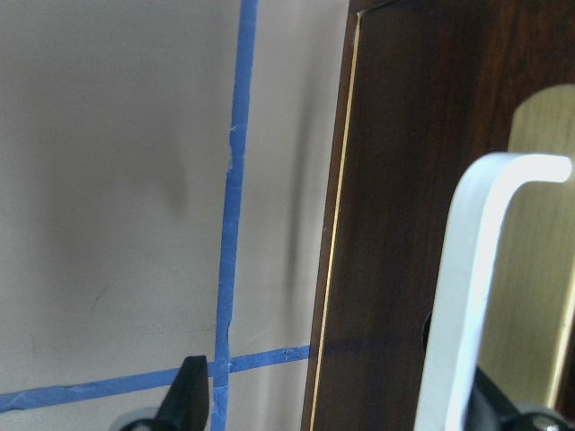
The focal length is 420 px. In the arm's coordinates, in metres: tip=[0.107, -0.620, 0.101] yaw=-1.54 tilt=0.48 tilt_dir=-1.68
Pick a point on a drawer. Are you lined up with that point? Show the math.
Drawer: pixel (386, 225)
Going straight down, the gripper lands at: (231, 286)
Offset right in the picture ≈ 0.067 m
Offset up in the picture ≈ 0.040 m
Picture right, in the arm's axes = (cos(yaw), sin(yaw)) = (cos(-1.54), sin(-1.54)) = (0.031, -1.000)
Picture up, in the arm's axes = (-sin(yaw), cos(yaw)) = (1.000, 0.031)
Move = offset right * picture right + offset up * picture up = 0.067 * (0.031, -1.000) + 0.040 * (1.000, 0.031) = (0.042, -0.066) m
Target = tip + move = (0.107, -0.620) + (0.042, -0.066) = (0.149, -0.686) m
Distance to move = sqrt(0.042^2 + (-0.066)^2) = 0.078 m
Lined up (within 0.02 m)? 0.078 >= 0.02, so no
